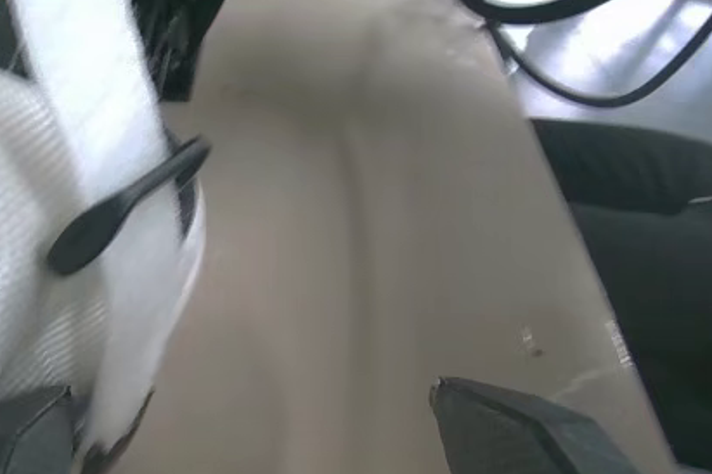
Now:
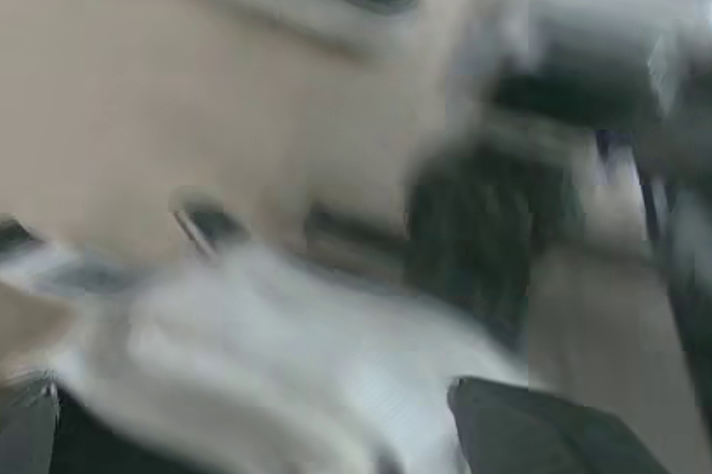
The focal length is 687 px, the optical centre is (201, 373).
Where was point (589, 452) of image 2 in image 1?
on the gripper
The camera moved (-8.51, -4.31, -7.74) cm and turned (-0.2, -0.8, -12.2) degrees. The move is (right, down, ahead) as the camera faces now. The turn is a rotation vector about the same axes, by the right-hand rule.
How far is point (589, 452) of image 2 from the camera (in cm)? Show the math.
In image 1: it moves with the camera, so can't triangulate
Depth by eye ≈ 7.1 cm
